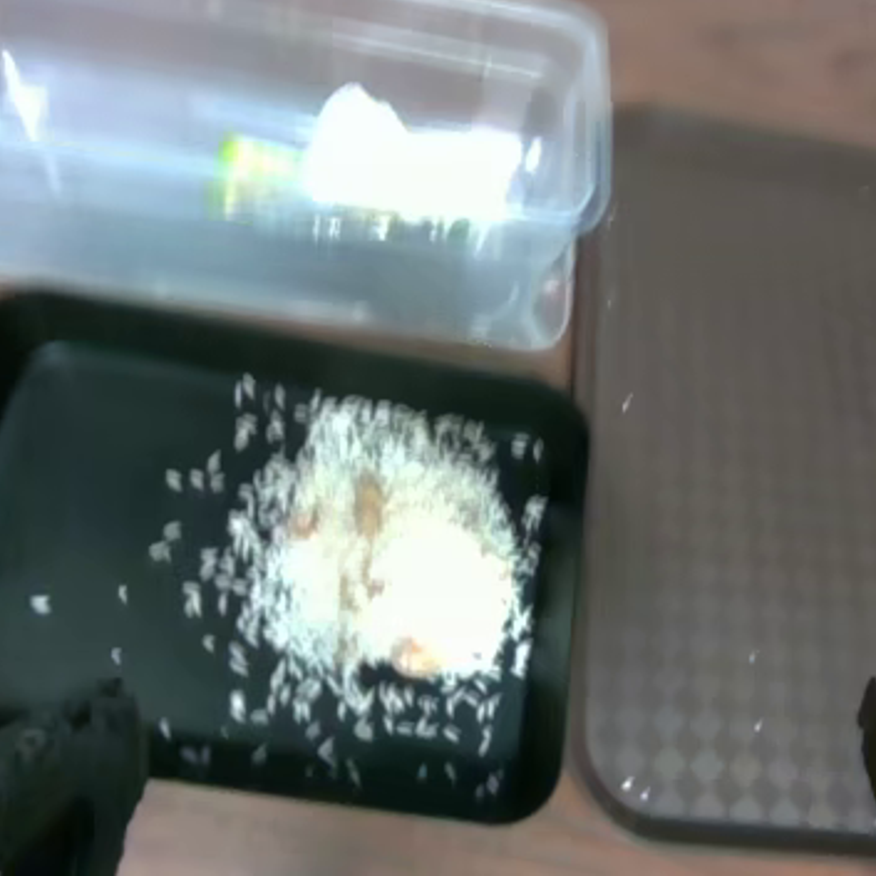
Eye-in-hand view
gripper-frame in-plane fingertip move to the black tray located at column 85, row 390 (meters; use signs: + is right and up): [-0.189, -0.074]
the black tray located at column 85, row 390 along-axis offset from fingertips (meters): 0.269
